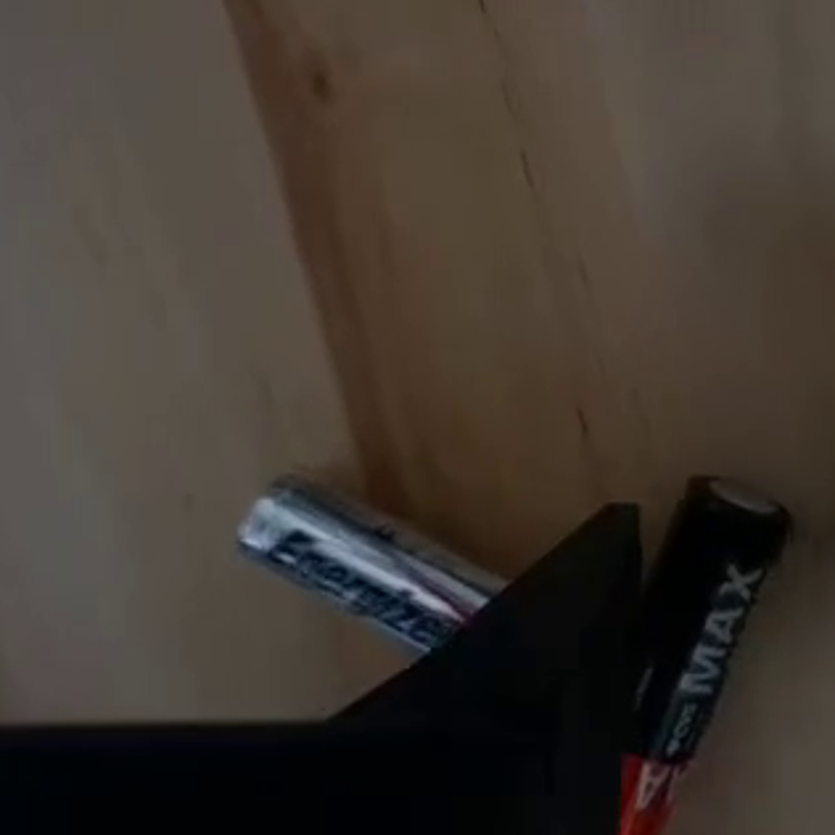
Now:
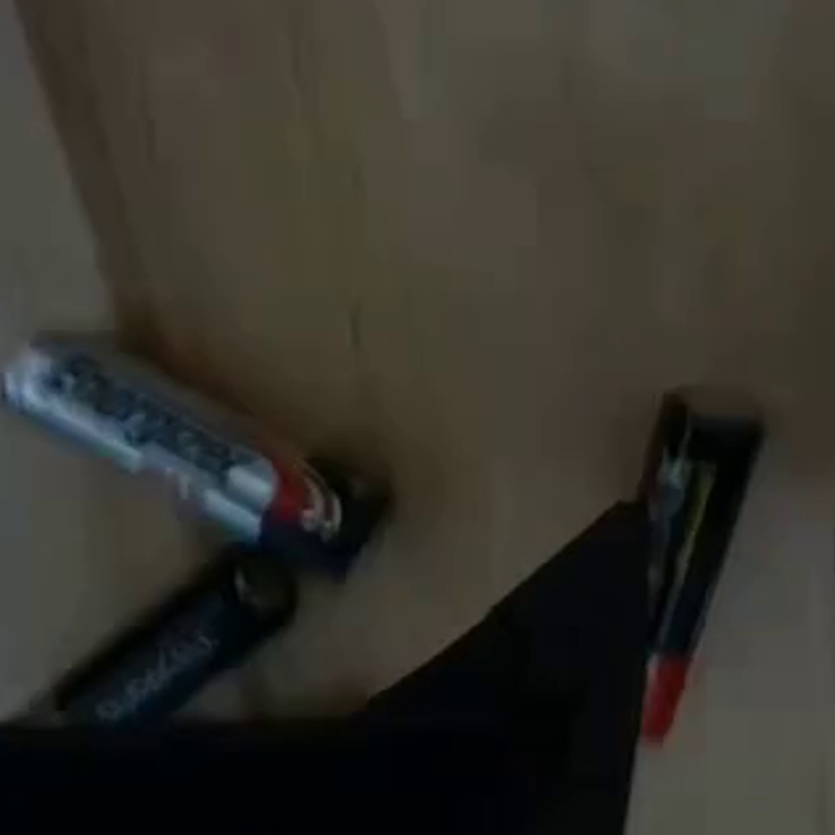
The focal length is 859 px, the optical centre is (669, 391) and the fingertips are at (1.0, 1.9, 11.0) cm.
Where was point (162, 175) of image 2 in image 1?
[401, 306]
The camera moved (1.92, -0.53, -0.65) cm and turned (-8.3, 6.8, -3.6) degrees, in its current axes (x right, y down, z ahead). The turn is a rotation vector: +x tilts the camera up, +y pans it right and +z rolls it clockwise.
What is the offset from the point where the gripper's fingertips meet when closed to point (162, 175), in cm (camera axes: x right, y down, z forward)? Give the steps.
Match in image 1: (401, 306)
Lens distortion: small
Corrected for the turn = (401, 306) rotated by (8.3, -6.8, 3.6) degrees = (285, 149)
Shift in x = 285 - 162 = 123 px
Pixels from centre = 285 - 669 = -384 px
Depth = (focal length * move right - pixels from centre * move ahead) / shift = (859 * 1.92 - (-384) * (-0.65)) / 123 = (1649.28 - 249.6) / 123 = 1399.68 / 123 = 11.4 cm
Right of the camera = (x - centre x) * depth / focal length = (162 - 669) * 11.4 / 859 = -6.7 cm
Down from the camera = (y - centre y) * depth / focal length = (175 - 391) * 11.4 / 859 = -2.9 cm
Offset = (right, down, depth) - fingertips = (-6.7, -2.9, 11.4) - (1.0, 1.9, 11.0) = (-7.7, -4.8, 0.4) cm
Between the fingers? no
